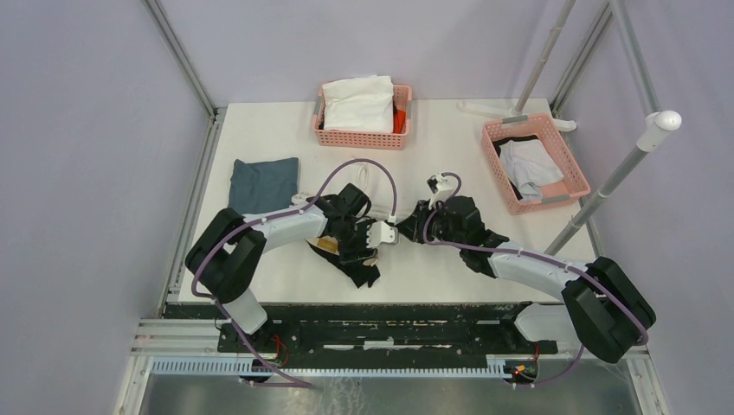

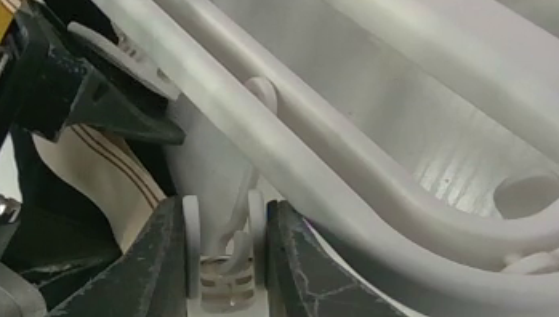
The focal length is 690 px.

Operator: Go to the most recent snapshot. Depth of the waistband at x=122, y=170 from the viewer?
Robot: 27.2 cm
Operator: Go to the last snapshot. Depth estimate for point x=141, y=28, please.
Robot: 17.2 cm
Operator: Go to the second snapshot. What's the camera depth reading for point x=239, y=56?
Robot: 16.7 cm
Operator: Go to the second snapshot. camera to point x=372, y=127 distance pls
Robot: 24.3 cm
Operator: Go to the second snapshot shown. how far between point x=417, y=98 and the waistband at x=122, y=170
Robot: 11.7 cm
